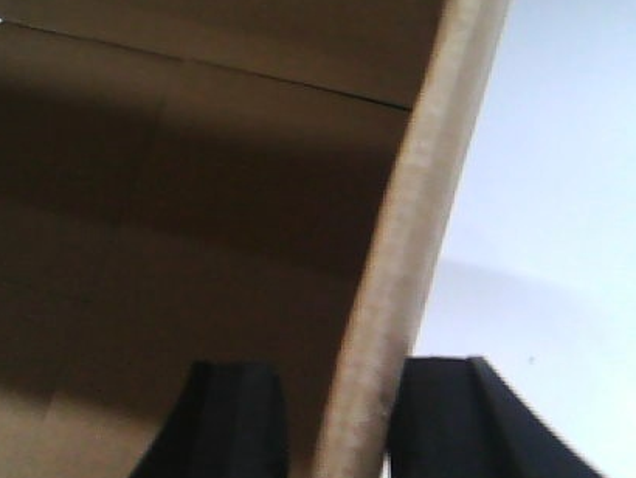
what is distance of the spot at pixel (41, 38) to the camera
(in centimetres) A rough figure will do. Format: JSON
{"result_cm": 38}

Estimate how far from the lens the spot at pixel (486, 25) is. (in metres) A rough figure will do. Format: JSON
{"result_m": 0.11}

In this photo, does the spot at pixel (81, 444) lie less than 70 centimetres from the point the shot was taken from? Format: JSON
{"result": true}

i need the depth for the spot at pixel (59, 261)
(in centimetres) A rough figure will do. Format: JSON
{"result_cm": 35}

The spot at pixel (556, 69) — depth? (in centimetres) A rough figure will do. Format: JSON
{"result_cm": 49}

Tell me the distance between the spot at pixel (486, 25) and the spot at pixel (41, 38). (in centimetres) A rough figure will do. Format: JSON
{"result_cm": 33}

